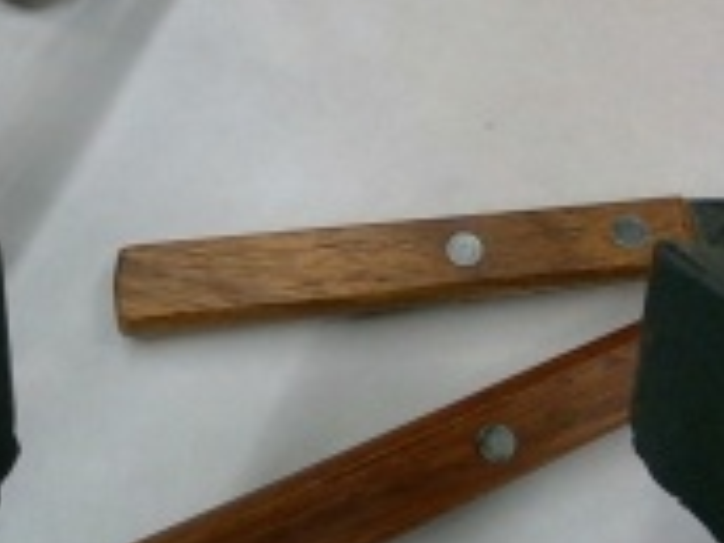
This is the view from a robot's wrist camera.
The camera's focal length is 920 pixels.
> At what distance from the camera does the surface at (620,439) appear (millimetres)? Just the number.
158
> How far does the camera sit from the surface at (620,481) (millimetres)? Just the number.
155
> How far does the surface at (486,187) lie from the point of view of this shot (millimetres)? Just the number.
174
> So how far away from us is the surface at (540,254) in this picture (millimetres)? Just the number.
157
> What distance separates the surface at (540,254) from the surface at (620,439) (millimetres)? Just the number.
33
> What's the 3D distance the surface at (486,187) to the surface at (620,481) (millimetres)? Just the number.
56
